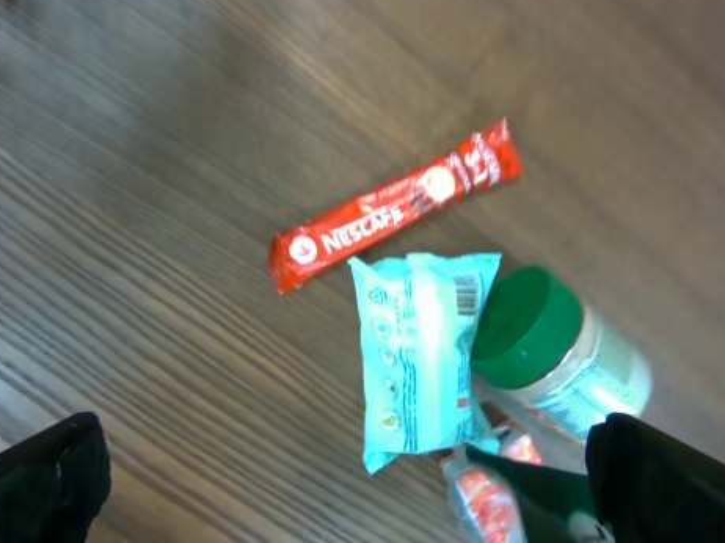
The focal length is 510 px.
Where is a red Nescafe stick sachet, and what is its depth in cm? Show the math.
Position in the image: (316, 245)
Opposite edges: (270, 269), (513, 146)
Size in the image = sqrt((513 - 270)^2 + (269 - 146)^2) = 272 px
Real size: about 15.4 cm
Distance from the camera = focal length * real size / size in the image = 510 * 15.4 / 272 = 28.9 cm
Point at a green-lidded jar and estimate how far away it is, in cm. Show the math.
Position in the image: (550, 353)
Opposite edges: (520, 401), (597, 316)
Size in the image = sqrt((597 - 520)^2 + (401 - 316)^2) = 115 px
Real size: about 5.8 cm
Distance from the camera = focal length * real size / size in the image = 510 * 5.8 / 115 = 25.7 cm
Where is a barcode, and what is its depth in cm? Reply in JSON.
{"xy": [466, 284], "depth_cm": 27.0}
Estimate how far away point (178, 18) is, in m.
0.262
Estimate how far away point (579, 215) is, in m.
0.312
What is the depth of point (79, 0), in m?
0.254
